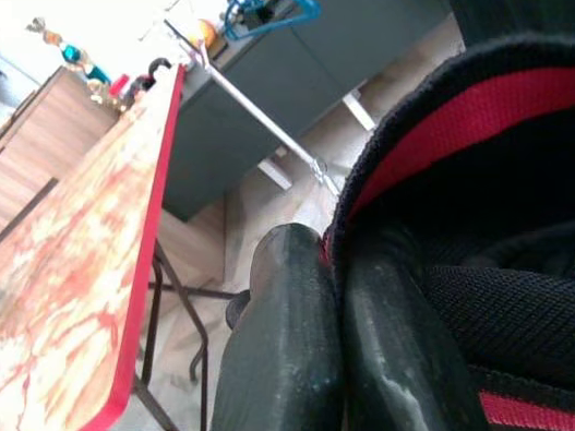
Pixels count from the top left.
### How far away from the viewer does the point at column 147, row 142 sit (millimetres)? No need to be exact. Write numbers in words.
seven hundred fifty-nine millimetres

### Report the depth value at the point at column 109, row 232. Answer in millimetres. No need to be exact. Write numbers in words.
six hundred fourteen millimetres

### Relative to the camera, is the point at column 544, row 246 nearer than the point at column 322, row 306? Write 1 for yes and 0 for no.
0

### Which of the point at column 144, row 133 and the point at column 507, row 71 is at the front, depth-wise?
the point at column 507, row 71

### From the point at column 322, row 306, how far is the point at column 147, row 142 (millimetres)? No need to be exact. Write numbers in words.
seven hundred fifty-one millimetres

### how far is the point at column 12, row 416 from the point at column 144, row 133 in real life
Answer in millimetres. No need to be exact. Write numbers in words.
four hundred ninety-two millimetres

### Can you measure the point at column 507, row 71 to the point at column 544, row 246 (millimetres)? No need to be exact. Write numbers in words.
sixty-three millimetres

